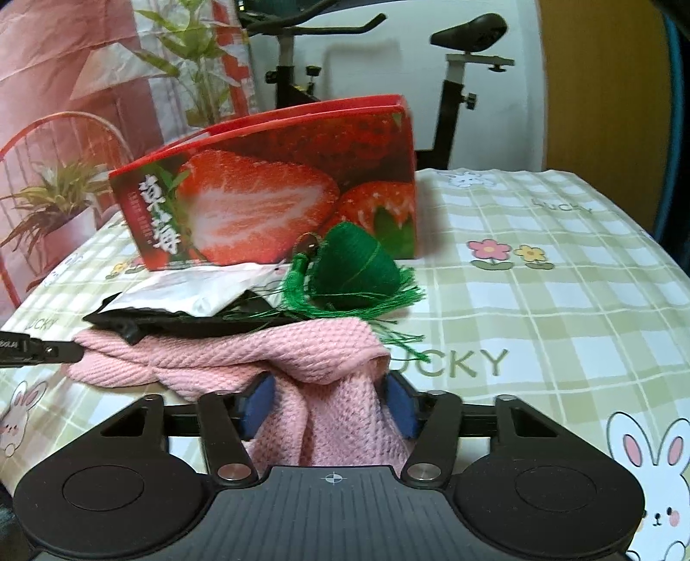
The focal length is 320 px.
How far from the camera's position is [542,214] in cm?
30.0

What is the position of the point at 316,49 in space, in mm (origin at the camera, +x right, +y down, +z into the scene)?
(-54, -1066, 1057)

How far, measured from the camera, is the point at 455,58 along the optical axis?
67.1cm

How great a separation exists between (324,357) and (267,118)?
0.416m

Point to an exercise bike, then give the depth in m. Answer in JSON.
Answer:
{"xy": [457, 86], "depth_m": 0.722}

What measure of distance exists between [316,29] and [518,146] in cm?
89.3

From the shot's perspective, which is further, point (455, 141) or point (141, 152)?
point (455, 141)

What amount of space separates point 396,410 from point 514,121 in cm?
124.9

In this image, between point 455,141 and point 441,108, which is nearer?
point 441,108

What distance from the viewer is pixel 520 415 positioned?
0.075 m

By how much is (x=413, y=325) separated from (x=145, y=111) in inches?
32.68

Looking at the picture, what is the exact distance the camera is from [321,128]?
0.210 m

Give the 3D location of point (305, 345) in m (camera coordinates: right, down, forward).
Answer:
(-0.010, 0.018, 0.131)

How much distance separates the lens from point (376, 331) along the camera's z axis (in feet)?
0.678

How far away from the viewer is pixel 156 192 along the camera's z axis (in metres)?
0.270

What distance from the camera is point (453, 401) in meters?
0.085

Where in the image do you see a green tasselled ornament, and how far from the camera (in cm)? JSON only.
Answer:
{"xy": [354, 268], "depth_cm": 19.4}

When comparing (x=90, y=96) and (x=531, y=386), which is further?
(x=90, y=96)

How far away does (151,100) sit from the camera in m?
0.616
